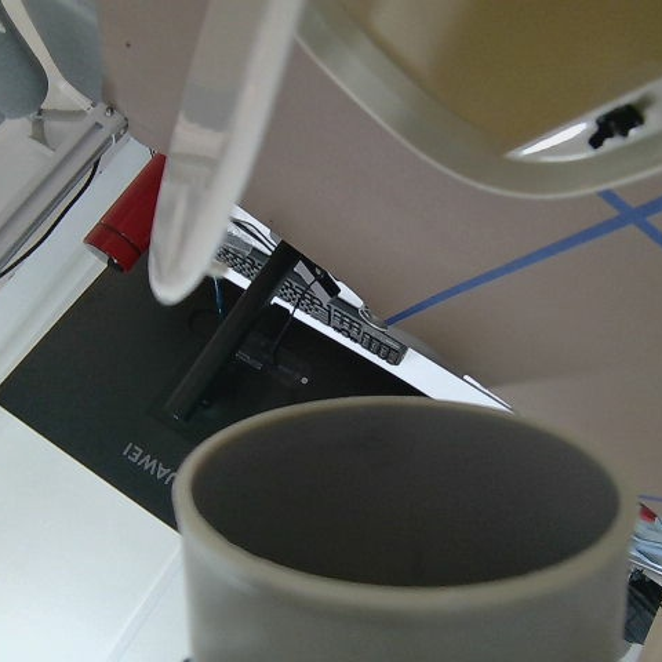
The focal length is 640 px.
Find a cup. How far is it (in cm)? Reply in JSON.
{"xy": [360, 530], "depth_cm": 15.1}
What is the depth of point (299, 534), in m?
0.147
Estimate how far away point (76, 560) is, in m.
2.361
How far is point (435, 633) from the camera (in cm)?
8.3
